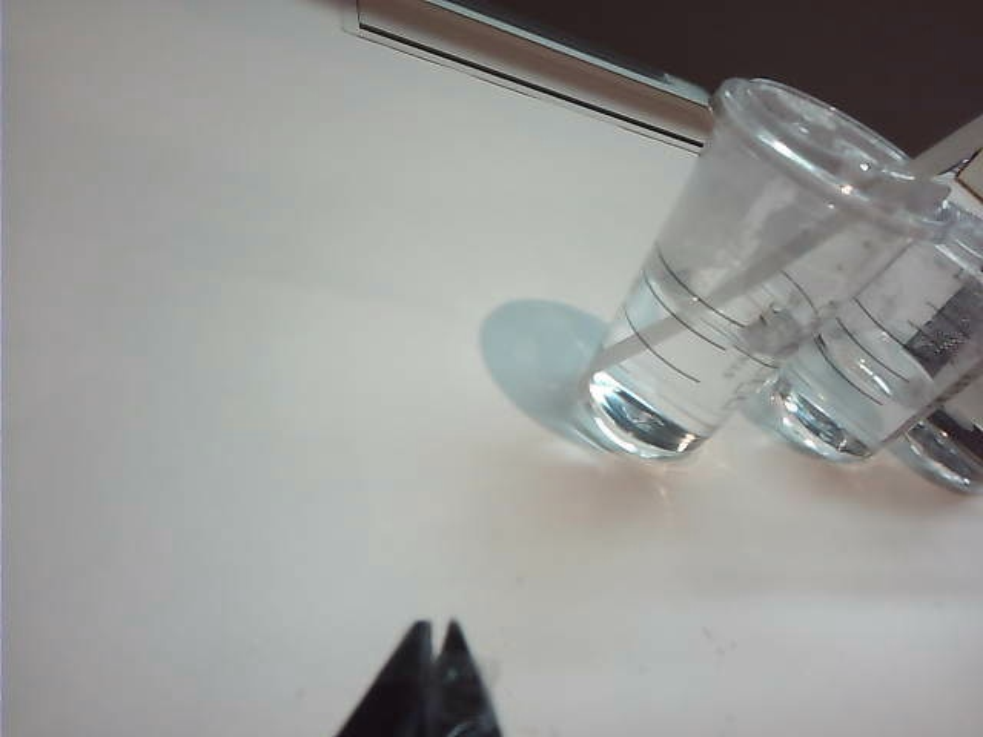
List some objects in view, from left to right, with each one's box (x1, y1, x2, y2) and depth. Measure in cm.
1. clear plastic measuring cup: [585, 80, 946, 458]; 23.4 cm
2. clear plastic measuring cup: [770, 206, 983, 461]; 33.2 cm
3. clear plastic measuring cup: [897, 379, 983, 494]; 40.7 cm

